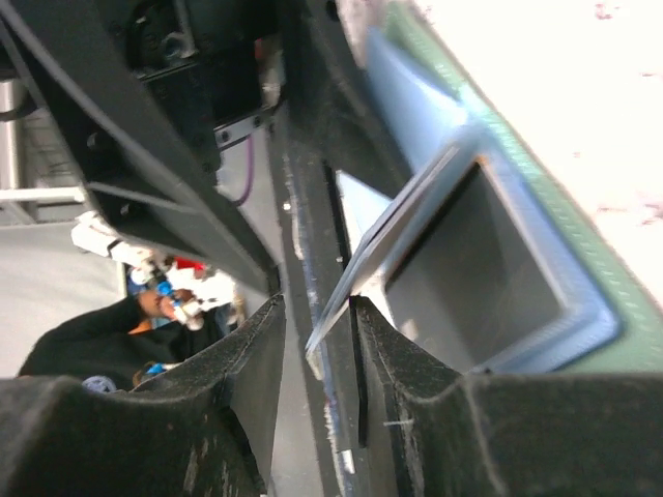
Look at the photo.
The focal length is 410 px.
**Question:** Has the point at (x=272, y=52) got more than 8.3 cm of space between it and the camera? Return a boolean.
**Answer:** True

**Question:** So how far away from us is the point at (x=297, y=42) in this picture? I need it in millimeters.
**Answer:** I'd say 169 mm.

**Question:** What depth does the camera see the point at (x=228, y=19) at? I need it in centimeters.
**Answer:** It's 16.4 cm away.

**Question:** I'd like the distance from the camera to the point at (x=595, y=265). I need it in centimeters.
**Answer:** Maybe 10.5 cm.

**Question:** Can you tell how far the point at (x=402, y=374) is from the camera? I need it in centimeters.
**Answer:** Looks like 7.8 cm.

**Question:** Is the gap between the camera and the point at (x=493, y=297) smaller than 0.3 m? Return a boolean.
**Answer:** True

